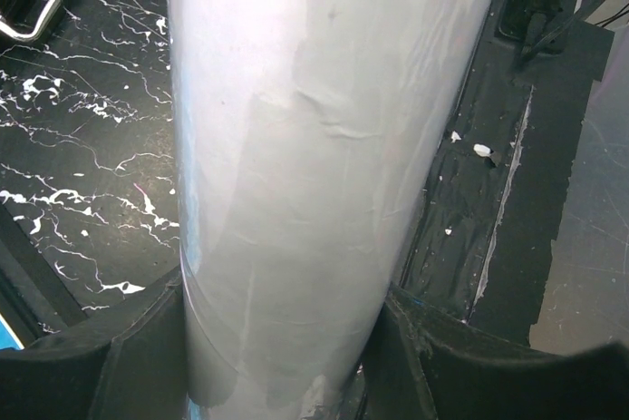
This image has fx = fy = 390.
Prompt: How much lateral travel brings the tool tip in line with the tube, in meters?
Response: 0.008 m right.

Prompt: The gripper must shift which way to line up with the small white scrap @ x=482, y=150, left or right?
Response: Right.

Prompt: i need the depth for the small white scrap @ x=482, y=150
(in meters)
Response: 0.384 m.

